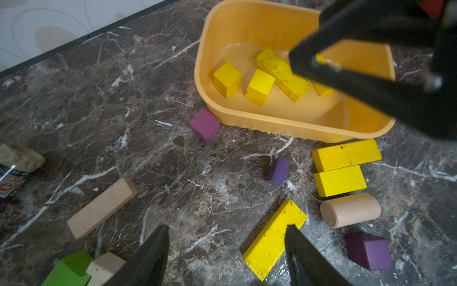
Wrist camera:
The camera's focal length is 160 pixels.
(1) For an observer opposite the camera and looking at it, does the wood roll appear to the left of the yellow bar?
Solution: Yes
(2) A list of the two items meant to run from left to right was accidentally written right to left. Which item heads that mistaken list, the wood roll or the yellow bar?
Solution: The wood roll
